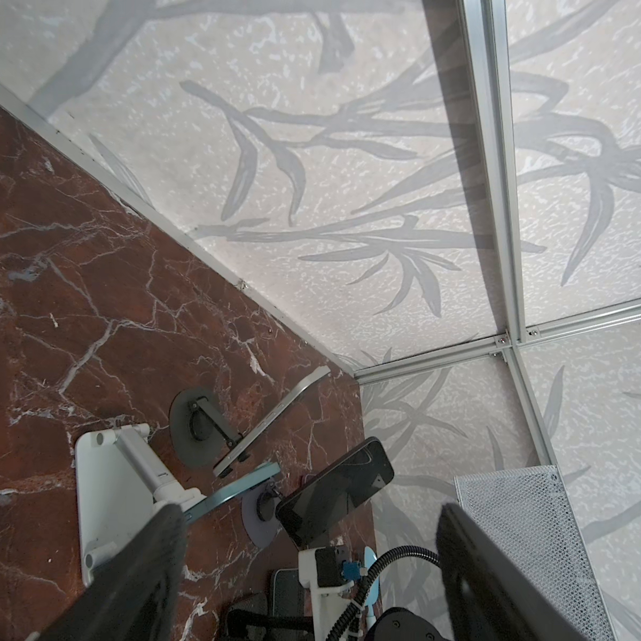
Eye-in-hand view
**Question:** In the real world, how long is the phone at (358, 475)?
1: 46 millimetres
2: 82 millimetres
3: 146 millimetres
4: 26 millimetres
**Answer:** 3

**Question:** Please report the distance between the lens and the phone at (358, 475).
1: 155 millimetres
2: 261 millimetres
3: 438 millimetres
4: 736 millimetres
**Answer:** 3

